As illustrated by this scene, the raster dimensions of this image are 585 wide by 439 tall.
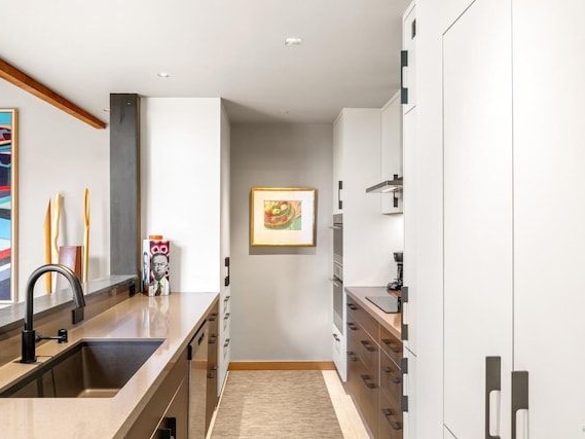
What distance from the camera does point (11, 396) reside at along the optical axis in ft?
5.08

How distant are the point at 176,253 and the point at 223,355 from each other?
1.02 metres

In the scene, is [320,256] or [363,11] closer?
[363,11]

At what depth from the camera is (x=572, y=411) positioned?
0.75 m

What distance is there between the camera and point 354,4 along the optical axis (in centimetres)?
212

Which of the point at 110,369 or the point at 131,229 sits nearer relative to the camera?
the point at 110,369

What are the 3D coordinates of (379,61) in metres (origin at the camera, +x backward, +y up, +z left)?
(-2.87, 0.97, -0.54)

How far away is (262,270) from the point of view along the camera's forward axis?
4713 mm

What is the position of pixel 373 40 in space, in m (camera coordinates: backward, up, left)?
(-2.55, 0.98, -0.44)

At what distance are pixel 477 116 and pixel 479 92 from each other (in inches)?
2.2

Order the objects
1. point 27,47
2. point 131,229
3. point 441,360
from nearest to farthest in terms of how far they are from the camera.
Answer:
point 441,360 < point 27,47 < point 131,229

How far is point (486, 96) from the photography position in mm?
1035

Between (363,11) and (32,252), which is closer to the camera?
(363,11)

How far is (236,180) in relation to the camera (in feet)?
15.5

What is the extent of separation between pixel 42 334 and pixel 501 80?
2.06 metres

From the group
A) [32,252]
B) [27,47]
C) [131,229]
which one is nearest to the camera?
[27,47]

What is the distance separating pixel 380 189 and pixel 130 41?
1.86 meters

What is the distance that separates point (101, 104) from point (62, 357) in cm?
260

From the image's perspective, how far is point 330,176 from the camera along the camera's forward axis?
15.7 feet

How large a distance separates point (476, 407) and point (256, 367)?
12.6 ft

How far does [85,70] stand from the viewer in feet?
9.91

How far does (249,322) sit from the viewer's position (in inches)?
185

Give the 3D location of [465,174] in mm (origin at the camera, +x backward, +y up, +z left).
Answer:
(-1162, 112, -429)
